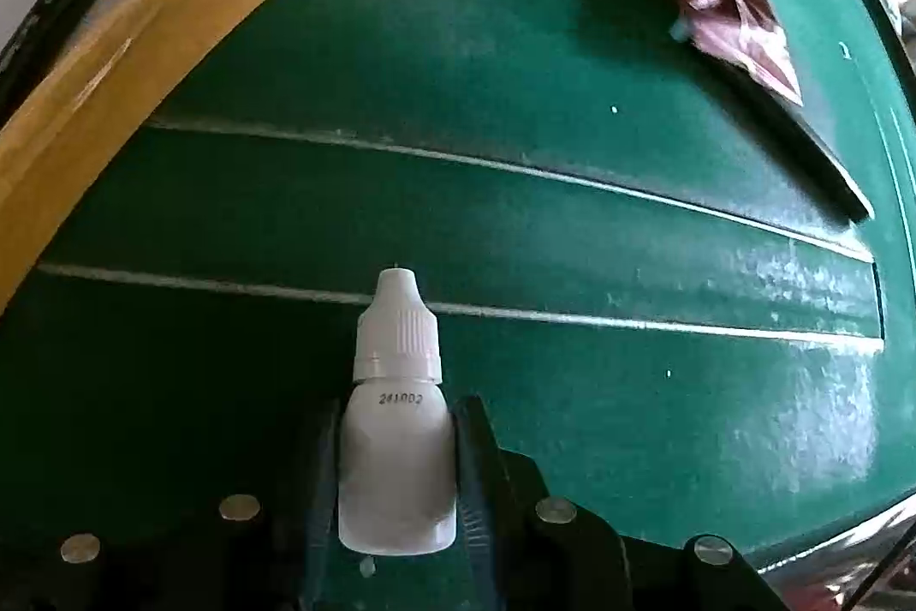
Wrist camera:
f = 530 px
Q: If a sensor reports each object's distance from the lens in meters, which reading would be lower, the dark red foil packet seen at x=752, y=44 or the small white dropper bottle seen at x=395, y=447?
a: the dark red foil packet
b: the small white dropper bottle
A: b
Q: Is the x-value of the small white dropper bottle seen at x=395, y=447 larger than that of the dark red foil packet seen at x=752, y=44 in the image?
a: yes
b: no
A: b
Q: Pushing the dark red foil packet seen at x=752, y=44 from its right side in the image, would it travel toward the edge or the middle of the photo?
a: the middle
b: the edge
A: a
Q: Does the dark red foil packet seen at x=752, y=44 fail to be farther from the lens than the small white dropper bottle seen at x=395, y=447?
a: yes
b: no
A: b
